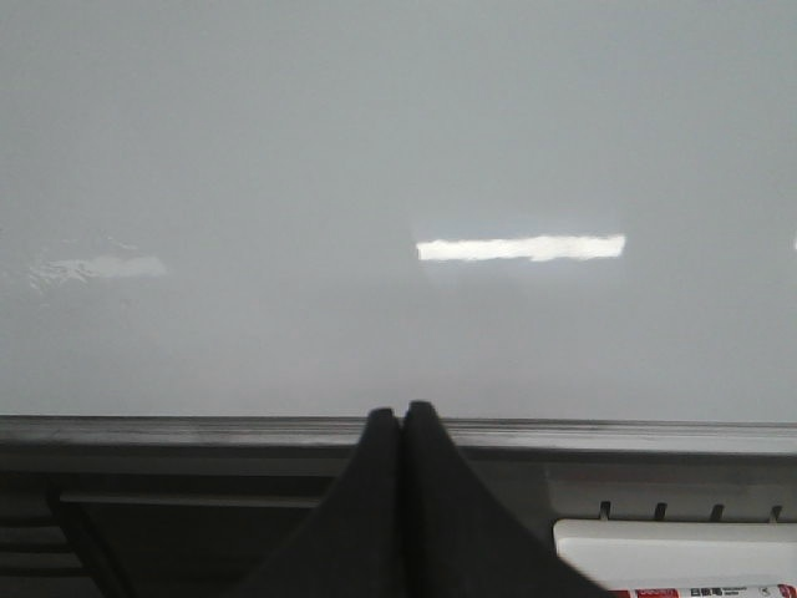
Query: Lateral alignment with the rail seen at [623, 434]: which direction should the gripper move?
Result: Right
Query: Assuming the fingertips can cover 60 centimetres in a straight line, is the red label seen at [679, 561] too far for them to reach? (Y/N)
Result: N
